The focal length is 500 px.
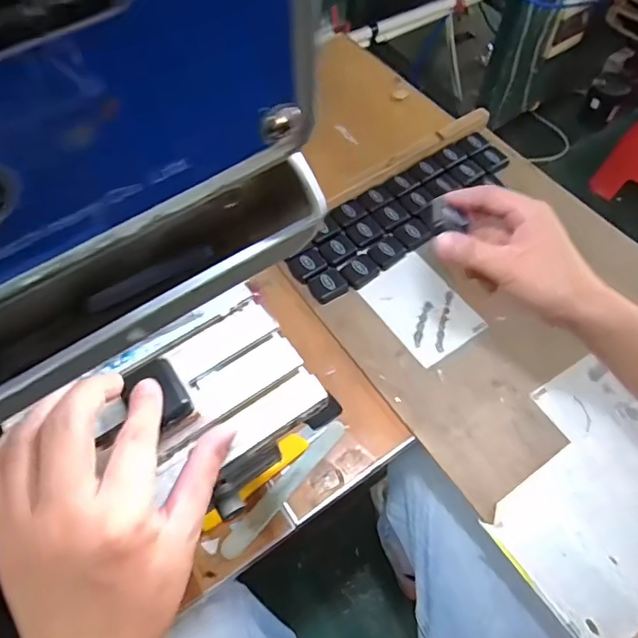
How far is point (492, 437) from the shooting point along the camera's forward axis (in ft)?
1.790

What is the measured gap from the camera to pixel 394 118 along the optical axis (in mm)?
819

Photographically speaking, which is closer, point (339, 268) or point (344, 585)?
point (339, 268)

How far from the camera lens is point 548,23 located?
1.300 m

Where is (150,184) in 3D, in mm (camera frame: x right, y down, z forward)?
(-36, -29, 107)

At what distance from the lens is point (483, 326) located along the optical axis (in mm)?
601

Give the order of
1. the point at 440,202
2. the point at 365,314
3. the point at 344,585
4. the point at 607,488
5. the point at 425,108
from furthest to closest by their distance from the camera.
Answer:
the point at 344,585 > the point at 425,108 > the point at 365,314 > the point at 607,488 > the point at 440,202

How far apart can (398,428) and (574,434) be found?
190 millimetres

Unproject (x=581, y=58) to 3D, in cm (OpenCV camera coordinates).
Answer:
(81.6, -80.7, 156.7)

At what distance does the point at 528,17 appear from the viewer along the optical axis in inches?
49.31

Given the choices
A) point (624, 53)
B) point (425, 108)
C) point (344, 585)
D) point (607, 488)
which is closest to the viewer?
point (607, 488)

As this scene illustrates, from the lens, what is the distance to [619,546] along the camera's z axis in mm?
486

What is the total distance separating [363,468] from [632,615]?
0.890ft

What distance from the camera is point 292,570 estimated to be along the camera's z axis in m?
1.058

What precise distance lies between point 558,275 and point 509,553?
0.277m

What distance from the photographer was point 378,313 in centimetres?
63.0

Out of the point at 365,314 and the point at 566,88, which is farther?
the point at 566,88

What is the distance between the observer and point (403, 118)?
818 millimetres

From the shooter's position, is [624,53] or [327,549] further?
[624,53]

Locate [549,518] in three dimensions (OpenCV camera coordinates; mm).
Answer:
(229, 198, 503)

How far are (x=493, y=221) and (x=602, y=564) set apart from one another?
34.1cm

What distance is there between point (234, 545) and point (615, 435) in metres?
0.418

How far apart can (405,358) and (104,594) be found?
424 millimetres
